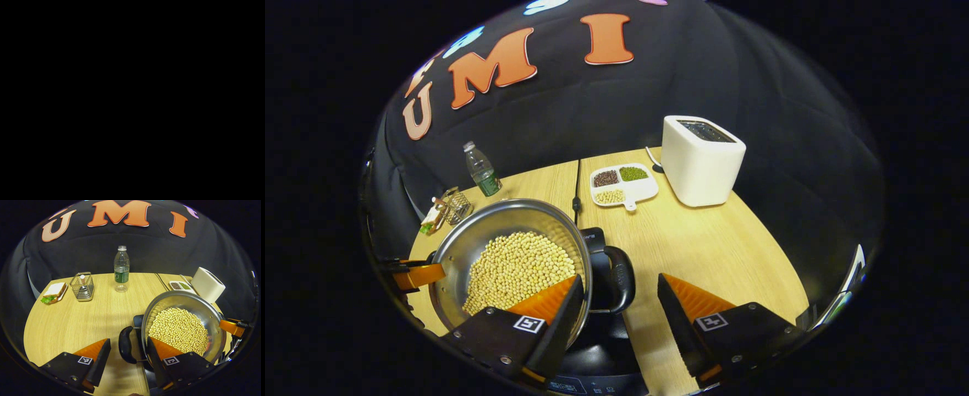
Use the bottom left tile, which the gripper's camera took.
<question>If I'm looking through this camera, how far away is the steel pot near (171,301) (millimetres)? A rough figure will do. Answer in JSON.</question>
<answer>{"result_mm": 254}</answer>
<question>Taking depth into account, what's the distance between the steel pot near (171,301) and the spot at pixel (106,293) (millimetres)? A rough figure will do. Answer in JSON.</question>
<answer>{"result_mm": 256}</answer>
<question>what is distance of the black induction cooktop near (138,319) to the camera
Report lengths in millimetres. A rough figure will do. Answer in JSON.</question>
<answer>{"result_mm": 266}</answer>
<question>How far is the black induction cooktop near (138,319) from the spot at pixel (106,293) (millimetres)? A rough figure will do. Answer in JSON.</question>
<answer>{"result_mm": 185}</answer>
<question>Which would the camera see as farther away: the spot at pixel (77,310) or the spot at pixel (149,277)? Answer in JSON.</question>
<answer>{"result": "spot at pixel (149,277)"}</answer>
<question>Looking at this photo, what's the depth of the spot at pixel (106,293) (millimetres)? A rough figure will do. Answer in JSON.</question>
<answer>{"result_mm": 357}</answer>
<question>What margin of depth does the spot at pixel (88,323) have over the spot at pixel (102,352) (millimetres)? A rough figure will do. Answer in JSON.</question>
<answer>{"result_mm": 156}</answer>
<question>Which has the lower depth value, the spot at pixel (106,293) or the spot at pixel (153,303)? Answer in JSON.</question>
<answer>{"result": "spot at pixel (153,303)"}</answer>
